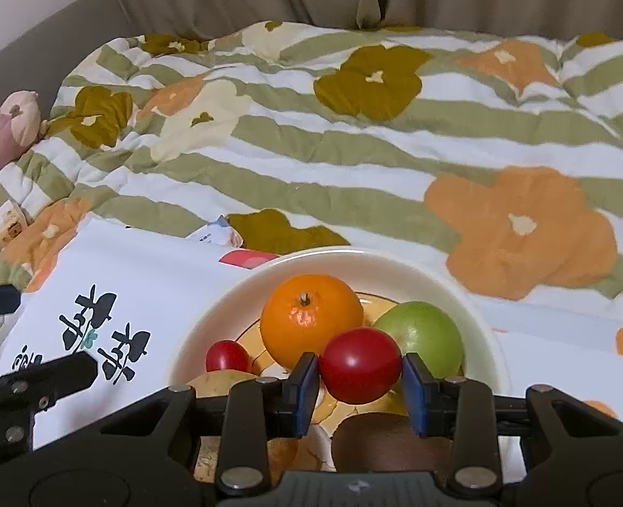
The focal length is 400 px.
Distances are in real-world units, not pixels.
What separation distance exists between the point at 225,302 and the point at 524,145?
541mm

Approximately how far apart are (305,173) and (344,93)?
238mm

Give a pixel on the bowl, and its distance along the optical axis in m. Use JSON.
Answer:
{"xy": [478, 328], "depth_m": 0.202}

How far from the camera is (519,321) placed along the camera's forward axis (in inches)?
9.65

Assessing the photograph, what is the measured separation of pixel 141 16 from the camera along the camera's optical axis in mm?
1335

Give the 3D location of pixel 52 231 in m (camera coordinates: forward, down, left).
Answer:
(0.776, -0.056, 0.603)

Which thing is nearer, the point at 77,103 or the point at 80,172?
the point at 80,172

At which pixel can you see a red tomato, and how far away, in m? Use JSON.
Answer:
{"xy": [360, 365], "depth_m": 0.132}

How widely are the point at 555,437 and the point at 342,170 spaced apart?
620 mm

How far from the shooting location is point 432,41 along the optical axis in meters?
0.897

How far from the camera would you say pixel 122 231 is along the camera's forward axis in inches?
16.01

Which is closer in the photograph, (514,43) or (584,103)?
(584,103)

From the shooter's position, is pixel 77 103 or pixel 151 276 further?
pixel 77 103

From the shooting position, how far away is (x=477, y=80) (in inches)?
25.34

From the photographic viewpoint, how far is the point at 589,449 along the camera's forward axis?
0.171 ft

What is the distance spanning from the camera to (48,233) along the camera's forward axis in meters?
0.773

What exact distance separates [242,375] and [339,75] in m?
0.798

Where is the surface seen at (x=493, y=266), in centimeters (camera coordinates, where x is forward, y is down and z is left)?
(46.5, 1.5, -22.9)

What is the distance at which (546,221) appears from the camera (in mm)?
479
